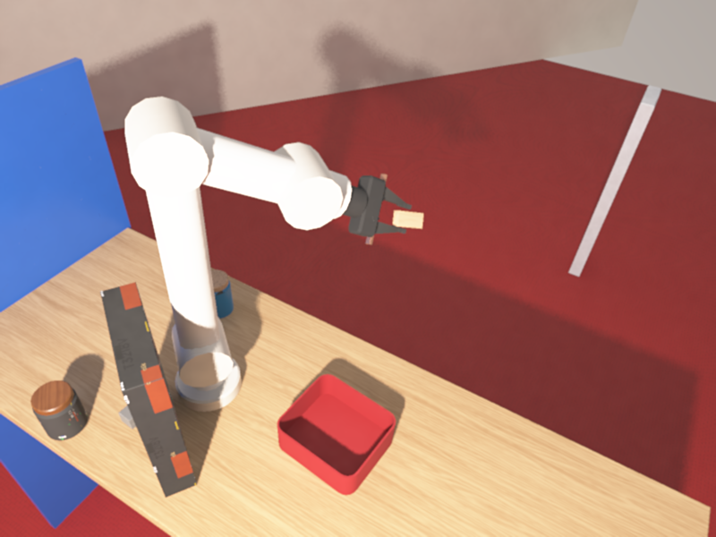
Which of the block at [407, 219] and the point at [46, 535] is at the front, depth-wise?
The block at [407, 219]
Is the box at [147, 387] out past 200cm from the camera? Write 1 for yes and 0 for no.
0
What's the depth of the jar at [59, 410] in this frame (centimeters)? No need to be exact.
97cm
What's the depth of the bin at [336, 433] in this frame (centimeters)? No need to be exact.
106cm
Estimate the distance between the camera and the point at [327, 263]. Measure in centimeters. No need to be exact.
267cm
